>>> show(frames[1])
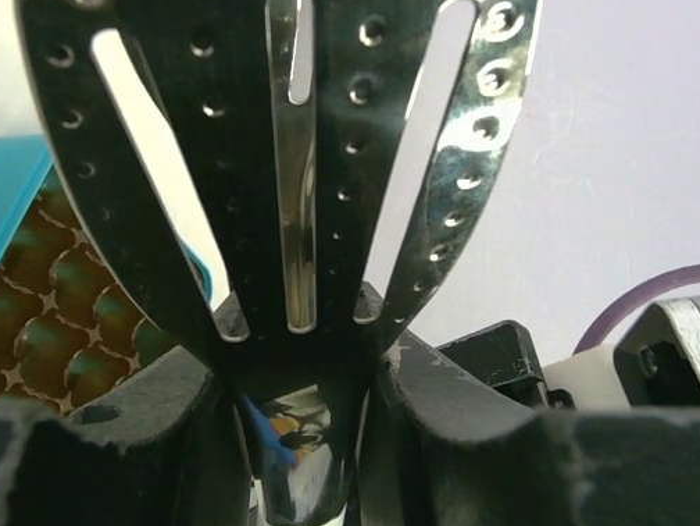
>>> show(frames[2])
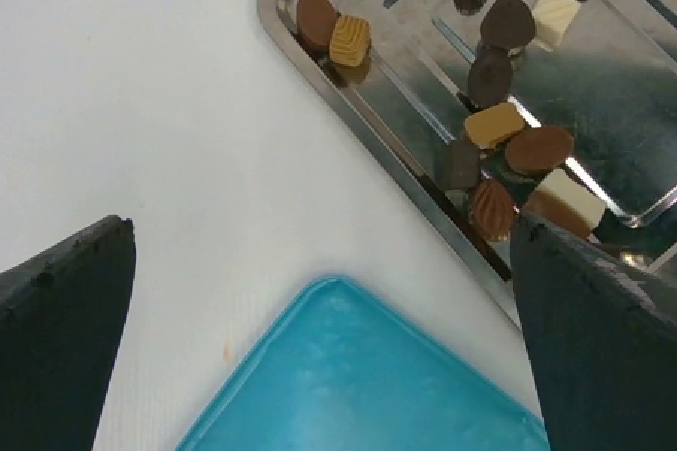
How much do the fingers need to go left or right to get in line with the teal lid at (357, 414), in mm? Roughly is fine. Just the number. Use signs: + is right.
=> +18
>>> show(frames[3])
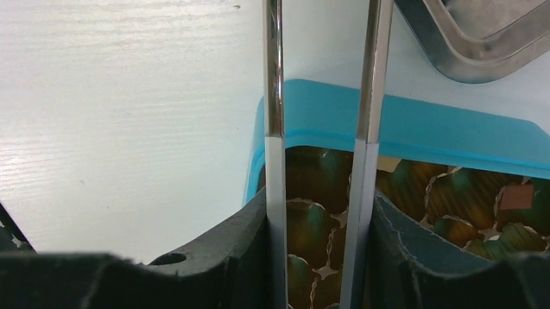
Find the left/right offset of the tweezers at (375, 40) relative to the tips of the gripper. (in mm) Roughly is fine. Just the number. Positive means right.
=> +15
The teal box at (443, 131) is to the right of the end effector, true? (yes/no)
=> Yes
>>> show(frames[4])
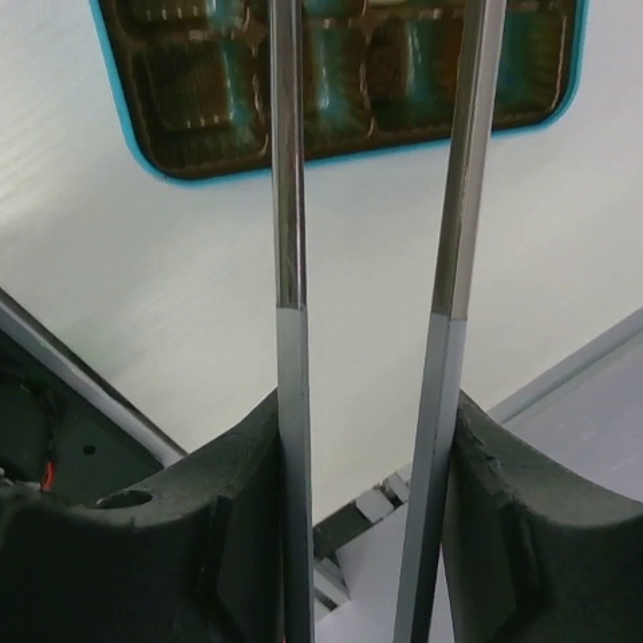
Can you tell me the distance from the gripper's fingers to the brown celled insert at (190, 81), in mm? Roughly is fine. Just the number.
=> 165
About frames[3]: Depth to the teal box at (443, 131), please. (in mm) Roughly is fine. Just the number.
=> 188
